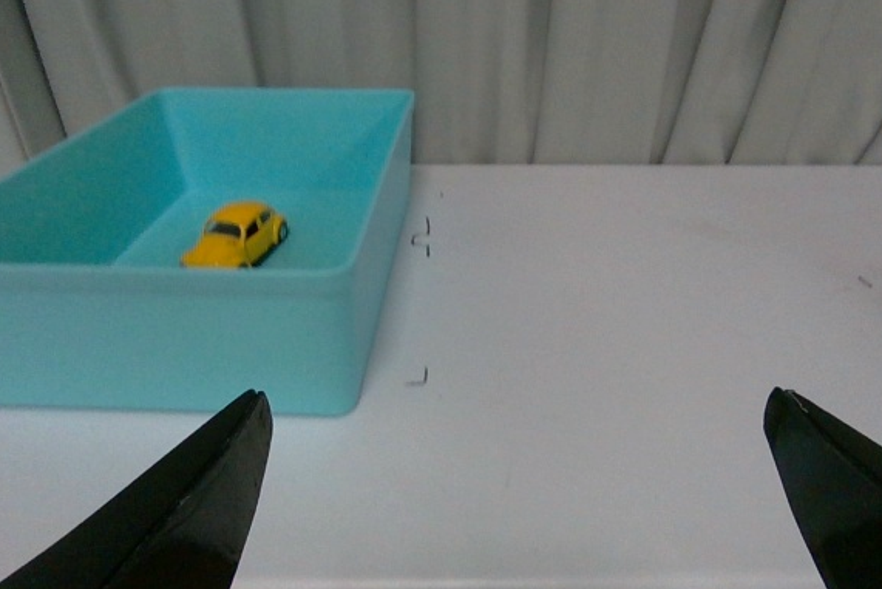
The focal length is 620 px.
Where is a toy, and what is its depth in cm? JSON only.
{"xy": [243, 232], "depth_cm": 46.9}
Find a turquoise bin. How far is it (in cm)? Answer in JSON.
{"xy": [192, 149], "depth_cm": 59.4}
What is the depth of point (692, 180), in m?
0.660
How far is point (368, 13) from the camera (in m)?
0.554
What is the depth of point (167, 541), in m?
0.071
